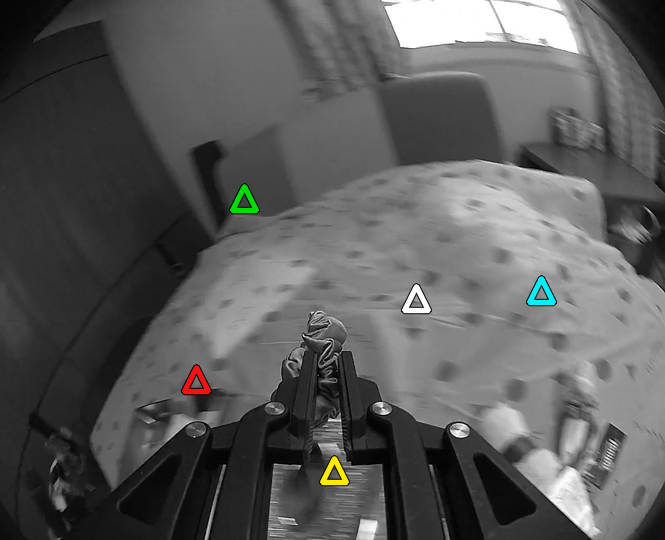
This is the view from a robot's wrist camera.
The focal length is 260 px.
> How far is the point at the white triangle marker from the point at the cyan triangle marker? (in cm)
21.5
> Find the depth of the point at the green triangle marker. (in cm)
100.3
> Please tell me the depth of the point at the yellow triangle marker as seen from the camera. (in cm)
17.0
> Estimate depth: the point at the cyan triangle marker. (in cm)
27.6
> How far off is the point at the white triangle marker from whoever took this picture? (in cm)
41.7
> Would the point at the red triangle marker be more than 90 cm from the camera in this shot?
no
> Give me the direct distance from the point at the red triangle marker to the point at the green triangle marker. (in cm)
79.9
